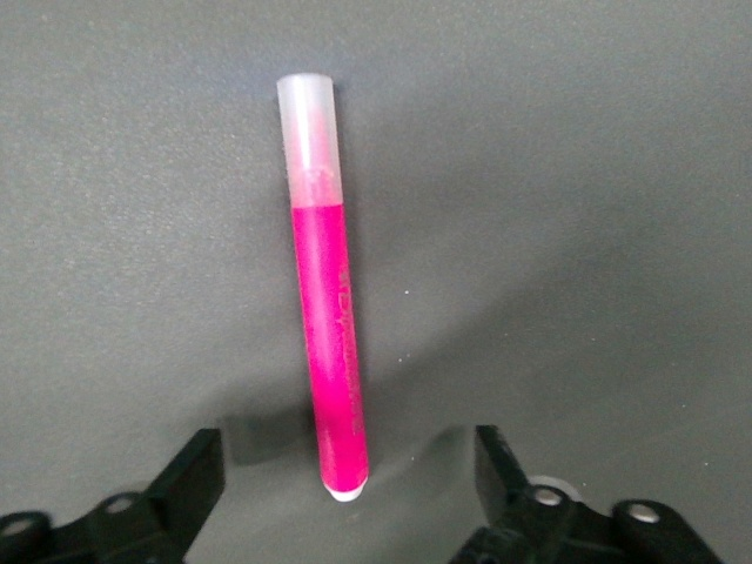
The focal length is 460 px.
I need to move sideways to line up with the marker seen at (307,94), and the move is 1.0 centimetres to the left.
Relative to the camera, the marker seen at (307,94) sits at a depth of 12.9 centimetres.
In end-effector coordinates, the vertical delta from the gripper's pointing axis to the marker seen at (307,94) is 12.0 centimetres up.
